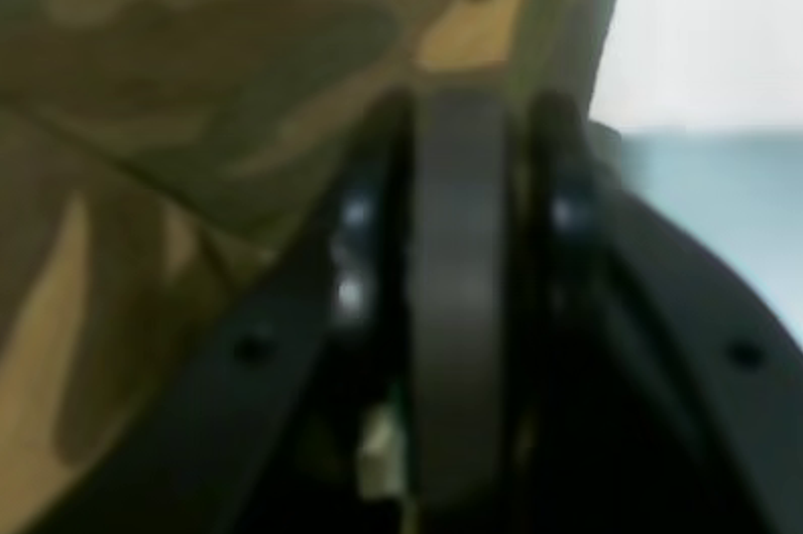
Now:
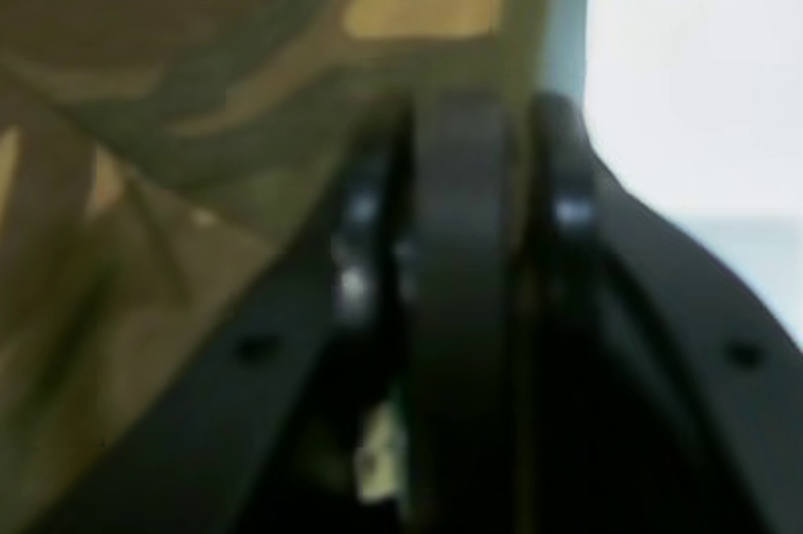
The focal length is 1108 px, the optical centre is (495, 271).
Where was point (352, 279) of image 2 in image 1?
on the gripper
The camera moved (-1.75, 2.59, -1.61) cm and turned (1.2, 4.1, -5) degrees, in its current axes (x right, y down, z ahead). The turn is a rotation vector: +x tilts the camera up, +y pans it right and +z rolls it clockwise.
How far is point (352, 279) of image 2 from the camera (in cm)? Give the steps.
In image 1: it moves with the camera, so can't triangulate
Estimated depth ≈ 9.2 cm
